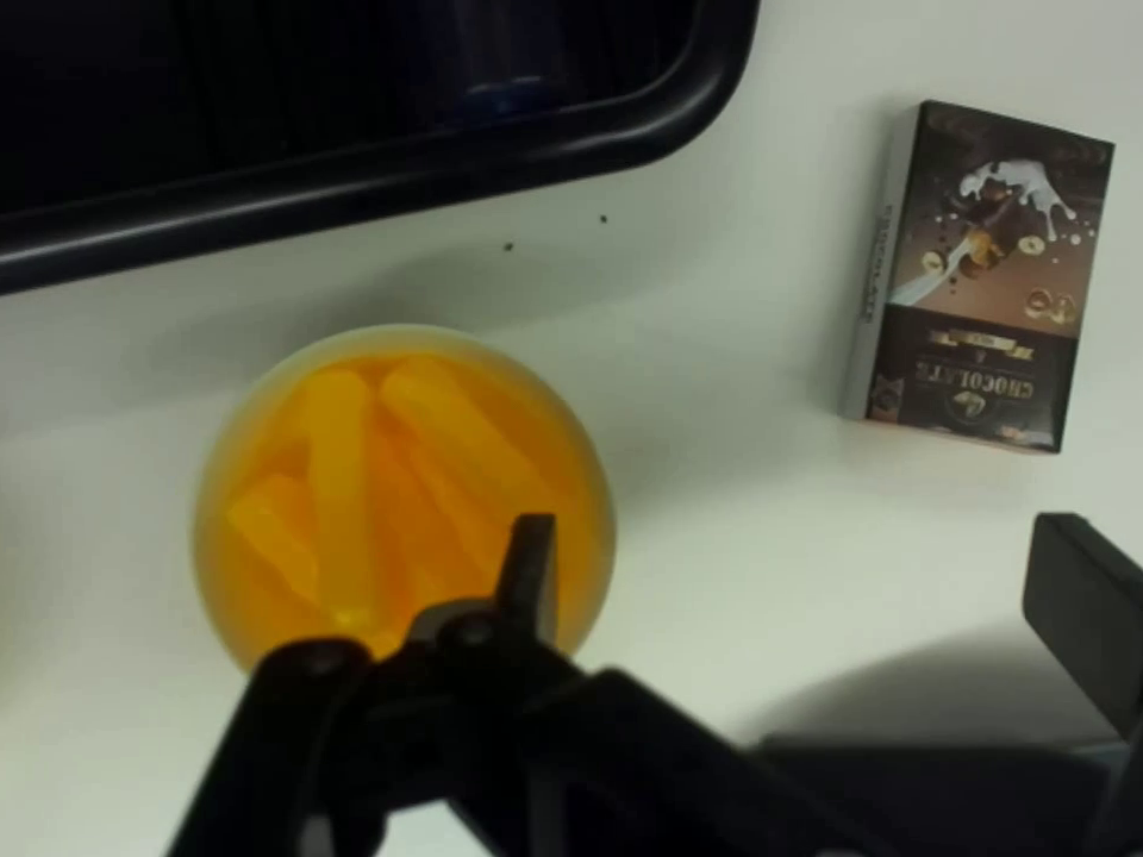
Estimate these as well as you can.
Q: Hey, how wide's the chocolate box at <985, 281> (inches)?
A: About 2in.
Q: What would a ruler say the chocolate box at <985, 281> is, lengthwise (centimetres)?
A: I make the chocolate box at <985, 281> about 8cm.
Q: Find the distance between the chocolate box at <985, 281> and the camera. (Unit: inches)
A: The chocolate box at <985, 281> sits about 8in away.
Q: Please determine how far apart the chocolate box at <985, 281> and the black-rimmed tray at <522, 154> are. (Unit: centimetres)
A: Best guess: 11cm.
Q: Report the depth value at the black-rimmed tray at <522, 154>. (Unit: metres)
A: The black-rimmed tray at <522, 154> sits about 0.18m away.
